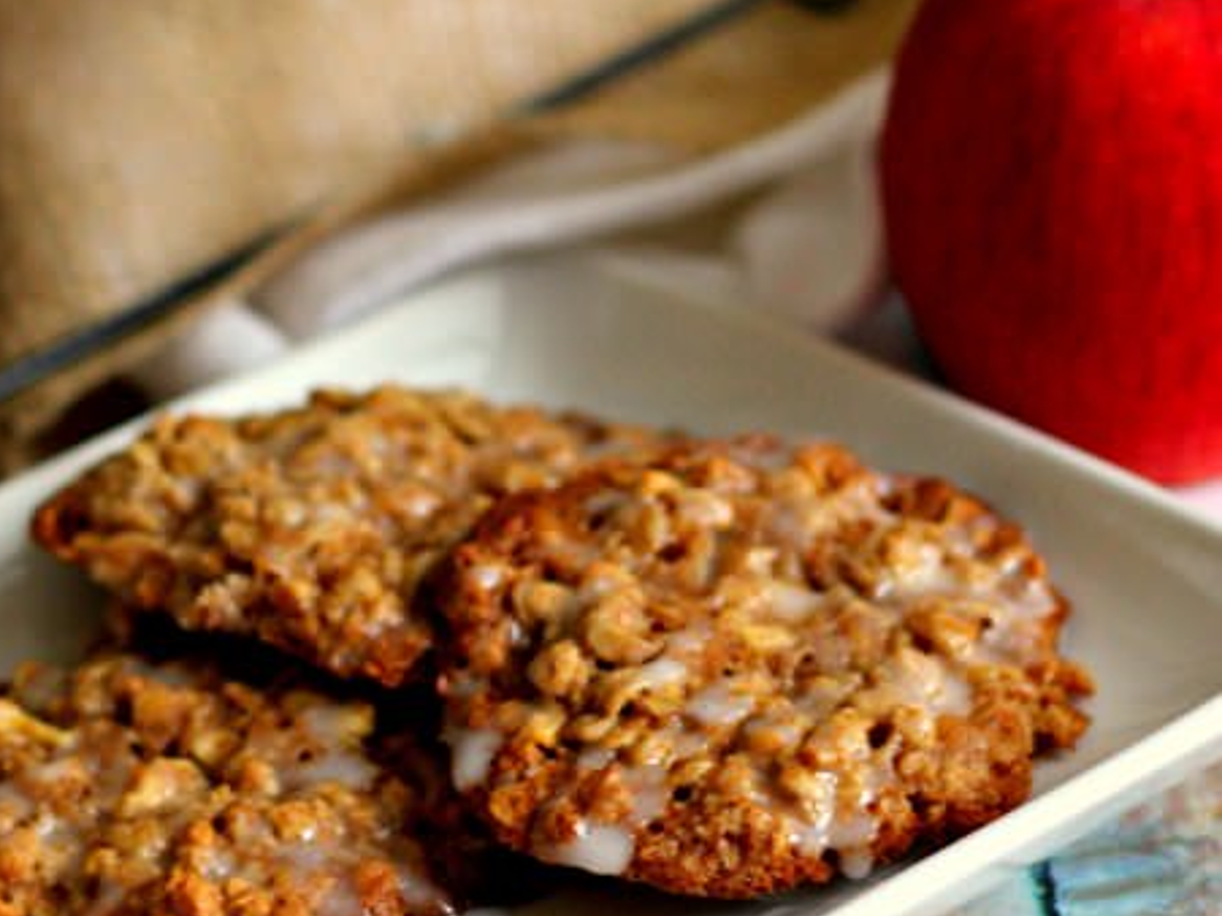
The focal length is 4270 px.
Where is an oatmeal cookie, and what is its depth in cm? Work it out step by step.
Location: (749, 665)
Edge pixels: (440, 681), (1074, 665)
Size in pixels = √((1074 - 440)² + (681 - 665)²) = 634 px
Real size ≈ 7.2 cm
Depth = focal length · real size / size in pixels = 4270 · 7.2 / 634 = 48.5 cm
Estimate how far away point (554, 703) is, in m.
0.479
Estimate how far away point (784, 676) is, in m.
0.483
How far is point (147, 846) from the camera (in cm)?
47.5
